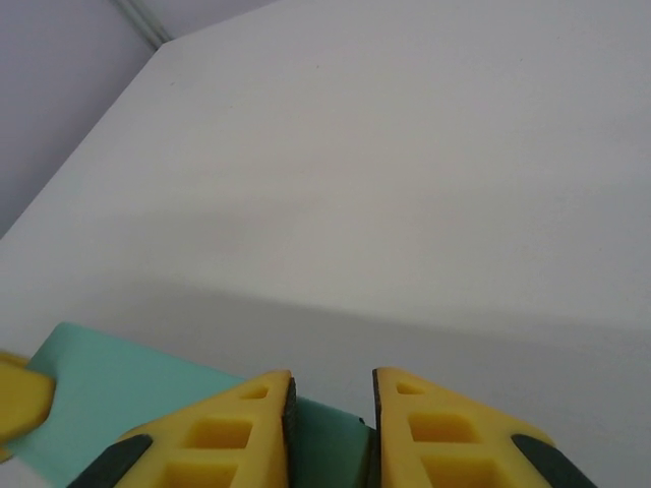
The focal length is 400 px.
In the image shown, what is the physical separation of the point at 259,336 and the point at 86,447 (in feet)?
0.403

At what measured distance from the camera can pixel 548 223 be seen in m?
0.197

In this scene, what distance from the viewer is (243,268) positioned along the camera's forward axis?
0.921 ft

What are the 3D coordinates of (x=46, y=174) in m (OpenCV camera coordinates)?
(-0.408, -0.100, 0.569)

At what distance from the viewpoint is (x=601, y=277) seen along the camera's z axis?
17.2cm

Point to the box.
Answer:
[86,381]

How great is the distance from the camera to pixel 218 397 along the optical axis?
0.078m

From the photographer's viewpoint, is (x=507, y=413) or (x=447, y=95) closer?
(x=507, y=413)

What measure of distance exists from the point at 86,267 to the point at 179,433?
383 mm

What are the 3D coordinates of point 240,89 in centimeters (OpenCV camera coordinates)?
(-9.7, -17.2, 44.3)

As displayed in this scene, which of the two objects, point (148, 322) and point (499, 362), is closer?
point (499, 362)

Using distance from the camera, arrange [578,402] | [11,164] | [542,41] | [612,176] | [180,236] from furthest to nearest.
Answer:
[11,164] > [180,236] > [542,41] > [612,176] > [578,402]

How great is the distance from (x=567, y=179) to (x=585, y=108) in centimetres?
5.2

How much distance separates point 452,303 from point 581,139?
0.382ft

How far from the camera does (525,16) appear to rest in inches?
11.31

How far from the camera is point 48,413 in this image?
13.8 centimetres

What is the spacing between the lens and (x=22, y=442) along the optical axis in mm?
134

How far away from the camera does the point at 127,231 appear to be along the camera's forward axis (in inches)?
15.26
